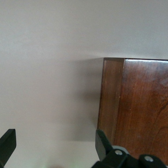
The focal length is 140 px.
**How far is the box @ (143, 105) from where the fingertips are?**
~348 mm

